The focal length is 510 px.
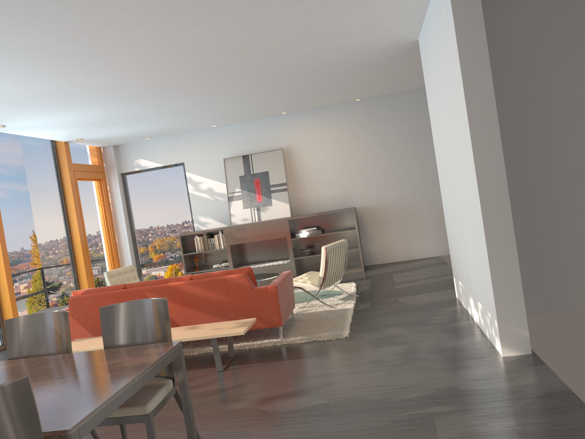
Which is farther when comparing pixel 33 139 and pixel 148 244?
pixel 148 244

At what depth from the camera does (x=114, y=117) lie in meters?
7.78

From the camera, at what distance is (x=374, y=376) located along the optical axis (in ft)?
13.0

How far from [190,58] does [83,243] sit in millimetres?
5152

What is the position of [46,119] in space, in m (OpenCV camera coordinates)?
(-3.50, -1.36, 7.21)

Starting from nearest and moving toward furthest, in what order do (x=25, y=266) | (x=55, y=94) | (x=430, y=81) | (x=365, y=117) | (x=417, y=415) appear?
(x=417, y=415)
(x=430, y=81)
(x=55, y=94)
(x=25, y=266)
(x=365, y=117)

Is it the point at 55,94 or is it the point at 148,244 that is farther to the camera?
the point at 148,244

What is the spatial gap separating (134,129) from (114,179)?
5.96ft

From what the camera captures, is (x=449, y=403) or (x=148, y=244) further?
(x=148, y=244)

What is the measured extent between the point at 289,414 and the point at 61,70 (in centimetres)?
407

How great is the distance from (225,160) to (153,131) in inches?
58.1

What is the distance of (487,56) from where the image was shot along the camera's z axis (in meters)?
3.88

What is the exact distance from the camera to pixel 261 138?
10.0 meters

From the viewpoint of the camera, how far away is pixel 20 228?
7978 mm

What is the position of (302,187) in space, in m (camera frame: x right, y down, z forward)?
(0.20, -0.53, 9.93)

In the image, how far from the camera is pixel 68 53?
4.75 metres

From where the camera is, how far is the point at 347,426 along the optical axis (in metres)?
3.19

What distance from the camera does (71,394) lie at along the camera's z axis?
7.93 ft

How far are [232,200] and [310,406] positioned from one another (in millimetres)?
6621

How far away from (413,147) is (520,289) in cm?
596

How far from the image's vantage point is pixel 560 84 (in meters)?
4.77

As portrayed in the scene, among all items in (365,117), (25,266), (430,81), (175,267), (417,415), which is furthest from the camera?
(175,267)

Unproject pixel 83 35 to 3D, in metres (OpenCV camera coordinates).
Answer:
(-1.80, -1.55, 4.38)
